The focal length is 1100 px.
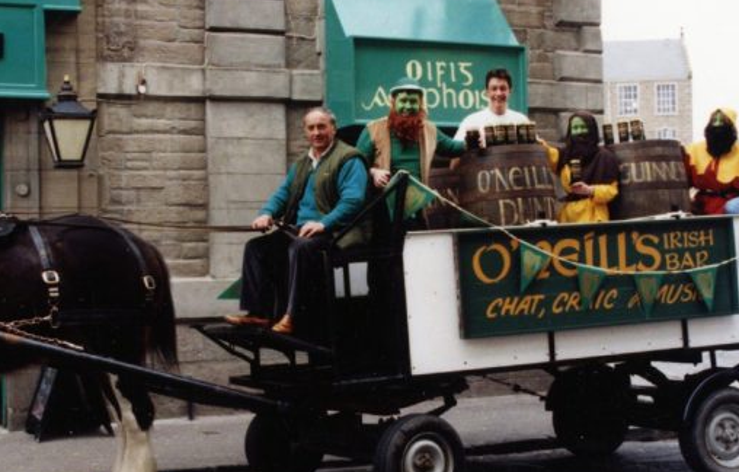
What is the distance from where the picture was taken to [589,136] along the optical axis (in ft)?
26.0

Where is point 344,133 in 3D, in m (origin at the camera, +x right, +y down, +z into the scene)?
(-0.26, -1.05, 11.30)

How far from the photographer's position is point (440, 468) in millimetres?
6834

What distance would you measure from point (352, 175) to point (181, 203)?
5.05 m

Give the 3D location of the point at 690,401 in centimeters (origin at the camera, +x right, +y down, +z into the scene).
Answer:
(221, 114, 765)

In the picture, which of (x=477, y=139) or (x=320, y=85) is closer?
(x=477, y=139)

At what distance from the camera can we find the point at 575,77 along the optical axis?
13.7m

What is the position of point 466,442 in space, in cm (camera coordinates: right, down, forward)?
(85, 180, 964)

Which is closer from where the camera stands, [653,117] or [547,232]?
[547,232]

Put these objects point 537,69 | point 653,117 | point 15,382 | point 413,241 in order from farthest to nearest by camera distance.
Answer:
point 653,117, point 537,69, point 15,382, point 413,241

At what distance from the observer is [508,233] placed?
276 inches

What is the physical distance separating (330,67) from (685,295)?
5487mm

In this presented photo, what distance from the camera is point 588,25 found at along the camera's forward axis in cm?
1388

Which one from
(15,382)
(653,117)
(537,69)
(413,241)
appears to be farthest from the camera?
(653,117)

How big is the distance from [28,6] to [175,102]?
1750 mm

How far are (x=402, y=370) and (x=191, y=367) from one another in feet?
17.0

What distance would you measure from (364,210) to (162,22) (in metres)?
5.66

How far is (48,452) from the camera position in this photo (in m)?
9.47

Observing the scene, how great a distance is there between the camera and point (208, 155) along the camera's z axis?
11618 mm

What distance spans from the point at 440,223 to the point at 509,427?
147 inches

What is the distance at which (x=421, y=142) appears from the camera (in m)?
7.44

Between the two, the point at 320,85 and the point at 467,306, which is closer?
the point at 467,306

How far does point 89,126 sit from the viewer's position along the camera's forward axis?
33.4 ft
